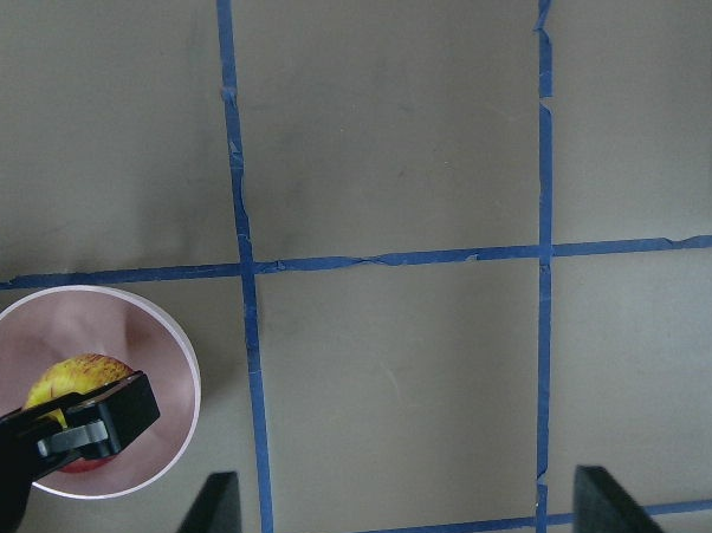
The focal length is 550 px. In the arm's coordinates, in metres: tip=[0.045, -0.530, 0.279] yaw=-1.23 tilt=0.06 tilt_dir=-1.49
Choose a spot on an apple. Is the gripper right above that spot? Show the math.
Apple: at (82, 372)
Where the gripper would land: (357, 320)
Gap right in the image ≈ -0.181 m
Gap up in the image ≈ -0.016 m
Image right, in the arm's axes = (cos(yaw), sin(yaw)) = (cos(-1.23), sin(-1.23)) = (0.334, -0.942)
Image up, in the arm's axes = (-sin(yaw), cos(yaw)) = (0.942, 0.334)
Move = gap right × image right + gap up × image up = -0.181 × (0.334, -0.942) + (-0.016) × (0.942, 0.334) = (-0.076, 0.165) m
Target = tip + move = (0.045, -0.530) + (-0.076, 0.165) = (-0.031, -0.365) m
Length of the move = √((-0.076)² + 0.165²) = 0.182 m
Lined up (within 0.02 m)? 0.182 ≥ 0.02, so no
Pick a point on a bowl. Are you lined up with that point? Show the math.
Bowl: at (58, 324)
Where the gripper would land: (357, 320)
Gap right in the image ≈ -0.227 m
Gap up in the image ≈ 0.004 m
Image right, in the arm's axes = (cos(yaw), sin(yaw)) = (cos(-1.23), sin(-1.23)) = (0.334, -0.942)
Image up, in the arm's axes = (-sin(yaw), cos(yaw)) = (0.942, 0.334)
Move = gap right × image right + gap up × image up = -0.227 × (0.334, -0.942) + 0.004 × (0.942, 0.334) = (-0.072, 0.215) m
Target = tip + move = (0.045, -0.530) + (-0.072, 0.215) = (-0.027, -0.315) m
Length of the move = √((-0.072)² + 0.215²) = 0.227 m
Lined up (within 0.02 m)? 0.227 ≥ 0.02, so no
